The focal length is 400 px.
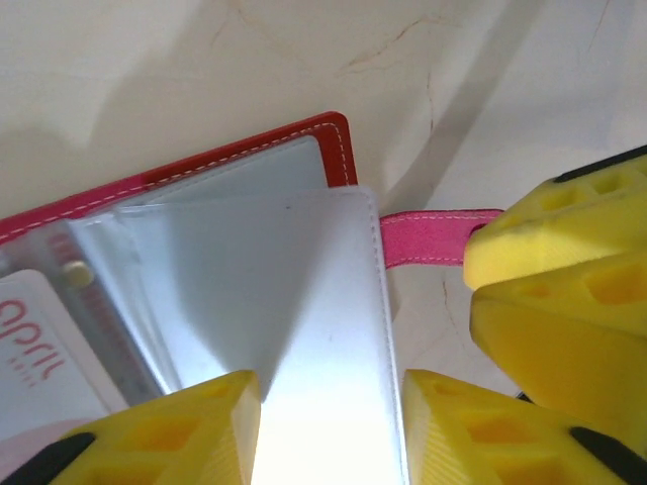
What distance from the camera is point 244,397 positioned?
80mm

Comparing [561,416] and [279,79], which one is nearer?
[561,416]

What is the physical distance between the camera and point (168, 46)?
88mm

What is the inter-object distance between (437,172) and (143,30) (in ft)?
0.361

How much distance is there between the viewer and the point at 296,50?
0.347 feet

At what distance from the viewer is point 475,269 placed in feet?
0.362

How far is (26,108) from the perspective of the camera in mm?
76

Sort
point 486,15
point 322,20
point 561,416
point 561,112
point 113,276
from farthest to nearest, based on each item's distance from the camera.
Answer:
point 561,112 > point 486,15 > point 322,20 > point 113,276 > point 561,416

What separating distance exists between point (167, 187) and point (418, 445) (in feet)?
0.253

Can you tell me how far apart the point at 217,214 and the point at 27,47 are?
4.7 centimetres

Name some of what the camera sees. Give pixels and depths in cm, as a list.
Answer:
- pale pinkish credit card (35, 375): 8.1 cm

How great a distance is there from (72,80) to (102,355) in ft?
0.195

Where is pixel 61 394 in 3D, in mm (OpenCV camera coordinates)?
(-57, 33, 85)

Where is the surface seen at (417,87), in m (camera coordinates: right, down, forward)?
(0.032, -0.053, 0.136)

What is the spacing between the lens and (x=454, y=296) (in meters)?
0.187

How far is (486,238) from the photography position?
106mm

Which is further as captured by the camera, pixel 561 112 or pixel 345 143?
pixel 561 112

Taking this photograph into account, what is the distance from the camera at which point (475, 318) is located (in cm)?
9.0
